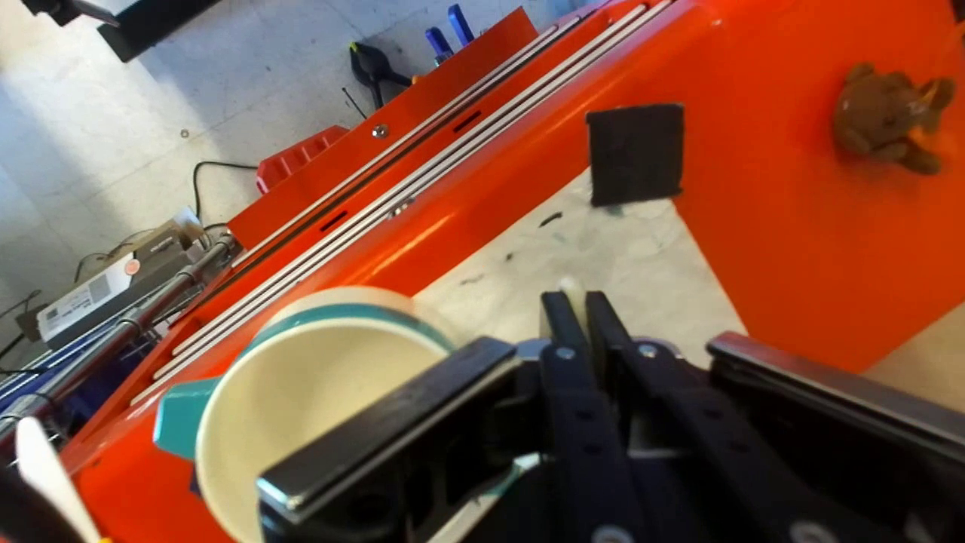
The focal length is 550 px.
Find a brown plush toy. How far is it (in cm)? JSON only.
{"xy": [889, 117], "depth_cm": 27.0}
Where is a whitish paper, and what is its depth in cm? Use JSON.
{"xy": [634, 256], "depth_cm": 29.6}
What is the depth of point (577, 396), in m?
0.102
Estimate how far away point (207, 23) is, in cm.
115.6
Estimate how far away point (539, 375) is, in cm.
12.4
